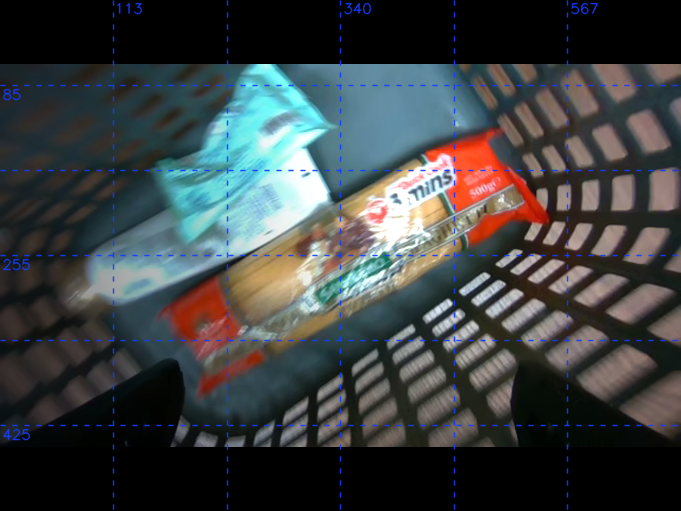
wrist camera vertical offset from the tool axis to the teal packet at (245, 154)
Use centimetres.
2.9 cm up in the tool frame.
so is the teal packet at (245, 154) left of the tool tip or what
yes
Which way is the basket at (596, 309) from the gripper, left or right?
Right, that's it.
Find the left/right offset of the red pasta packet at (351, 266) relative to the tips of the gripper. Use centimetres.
About 0.8 cm to the right, I think.
